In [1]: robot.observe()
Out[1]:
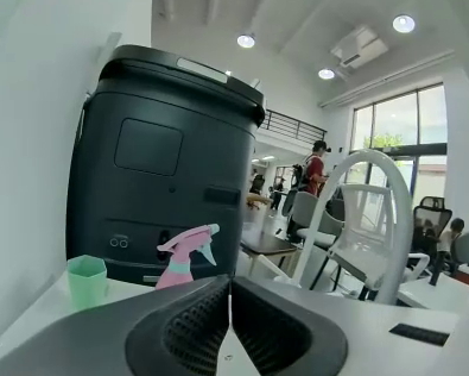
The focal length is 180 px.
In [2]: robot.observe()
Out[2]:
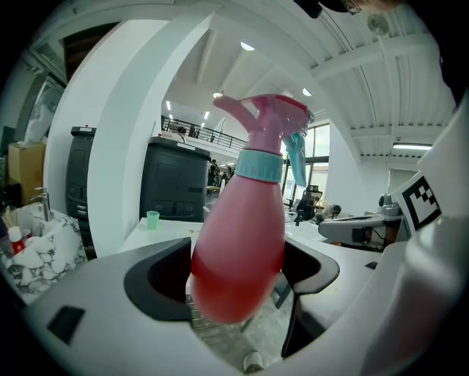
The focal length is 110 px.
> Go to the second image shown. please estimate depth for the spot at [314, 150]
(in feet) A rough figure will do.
Around 16ft.
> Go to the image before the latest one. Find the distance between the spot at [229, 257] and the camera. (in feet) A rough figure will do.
Around 2ft.
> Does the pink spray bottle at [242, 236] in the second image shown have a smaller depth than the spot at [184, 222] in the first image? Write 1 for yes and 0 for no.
1
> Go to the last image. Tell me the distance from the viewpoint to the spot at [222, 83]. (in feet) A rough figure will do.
Around 15ft.
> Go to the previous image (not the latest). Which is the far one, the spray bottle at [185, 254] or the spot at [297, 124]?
The spot at [297, 124].
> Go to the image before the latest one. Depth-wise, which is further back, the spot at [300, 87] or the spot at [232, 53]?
The spot at [300, 87].
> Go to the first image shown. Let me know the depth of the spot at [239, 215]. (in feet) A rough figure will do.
Around 2ft.
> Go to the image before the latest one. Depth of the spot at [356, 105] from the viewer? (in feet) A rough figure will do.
Around 18ft.
